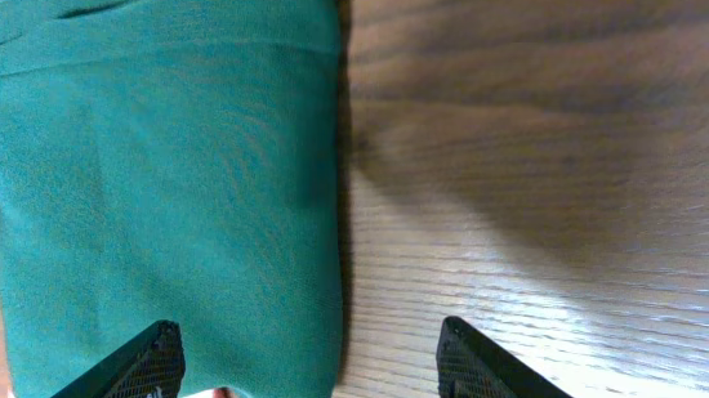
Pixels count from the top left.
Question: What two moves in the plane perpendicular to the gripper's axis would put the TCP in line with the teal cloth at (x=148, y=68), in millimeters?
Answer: Left by 47 mm, then up by 49 mm.

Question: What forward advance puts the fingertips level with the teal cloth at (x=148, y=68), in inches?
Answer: 2.5 in.

